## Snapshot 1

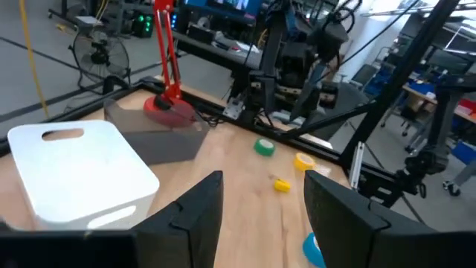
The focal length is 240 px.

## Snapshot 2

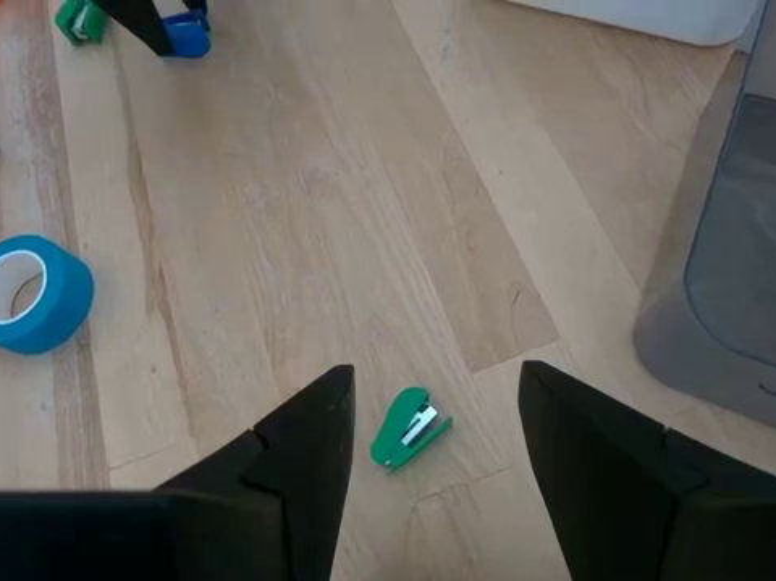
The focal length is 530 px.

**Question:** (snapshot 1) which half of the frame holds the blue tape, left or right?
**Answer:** right

